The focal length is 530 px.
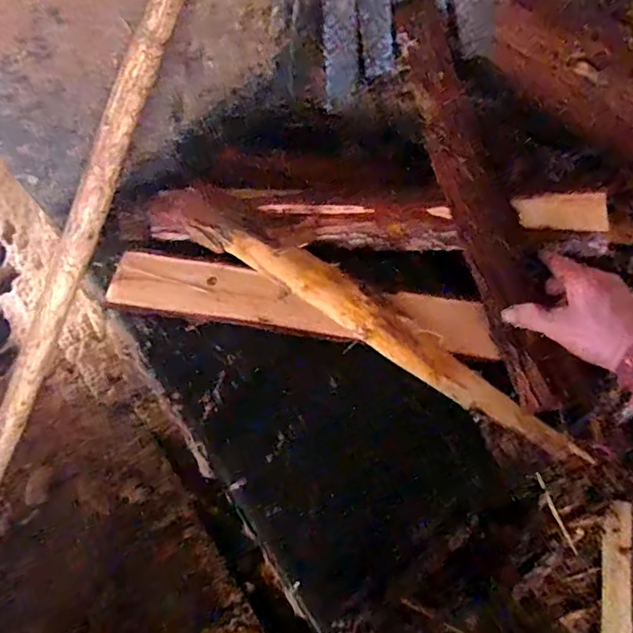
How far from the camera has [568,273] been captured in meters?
0.476

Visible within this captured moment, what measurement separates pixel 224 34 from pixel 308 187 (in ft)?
0.755

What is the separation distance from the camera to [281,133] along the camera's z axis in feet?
2.330

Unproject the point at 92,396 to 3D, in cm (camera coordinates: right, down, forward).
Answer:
(-54.7, 19.4, 129.5)

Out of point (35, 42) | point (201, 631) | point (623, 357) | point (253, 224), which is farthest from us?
point (201, 631)

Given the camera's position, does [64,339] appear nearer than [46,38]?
No

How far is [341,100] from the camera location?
69.9cm

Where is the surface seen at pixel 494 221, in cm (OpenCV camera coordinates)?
(19.3, -10.3, 56.9)

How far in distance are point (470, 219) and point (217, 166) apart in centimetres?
33.4

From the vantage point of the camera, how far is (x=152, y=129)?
0.615 metres

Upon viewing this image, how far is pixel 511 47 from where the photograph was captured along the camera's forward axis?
2.077 ft

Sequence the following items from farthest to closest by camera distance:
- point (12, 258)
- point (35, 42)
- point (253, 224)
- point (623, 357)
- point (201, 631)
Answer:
point (12, 258), point (201, 631), point (253, 224), point (35, 42), point (623, 357)

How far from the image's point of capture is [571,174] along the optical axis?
0.640 metres

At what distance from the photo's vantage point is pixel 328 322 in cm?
55.4

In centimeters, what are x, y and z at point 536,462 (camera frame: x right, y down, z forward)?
(20.7, 13.7, 49.5)

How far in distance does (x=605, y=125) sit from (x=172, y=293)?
52.9 cm

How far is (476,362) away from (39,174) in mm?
494

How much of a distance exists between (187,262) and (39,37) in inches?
9.86

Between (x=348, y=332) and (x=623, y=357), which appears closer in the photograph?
(x=623, y=357)

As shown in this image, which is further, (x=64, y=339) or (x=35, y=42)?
(x=64, y=339)

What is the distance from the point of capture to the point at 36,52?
474 millimetres

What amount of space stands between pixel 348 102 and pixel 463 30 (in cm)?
16.6

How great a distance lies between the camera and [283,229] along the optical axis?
0.585 m
